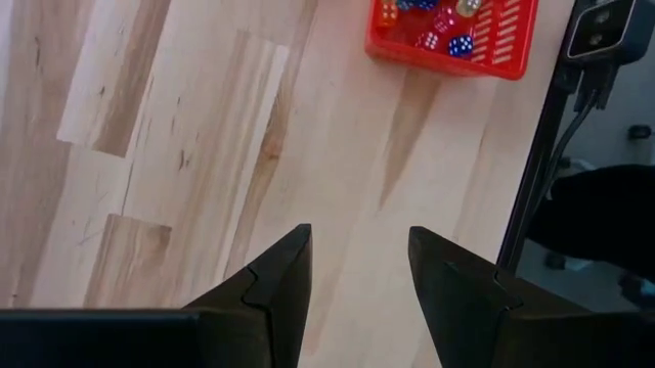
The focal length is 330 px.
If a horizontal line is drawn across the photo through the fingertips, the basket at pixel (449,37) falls above it.
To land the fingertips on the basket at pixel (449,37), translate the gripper 8.7 cm to the right, 7.8 cm up and 19.7 cm forward.
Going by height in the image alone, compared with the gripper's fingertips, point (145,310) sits lower.
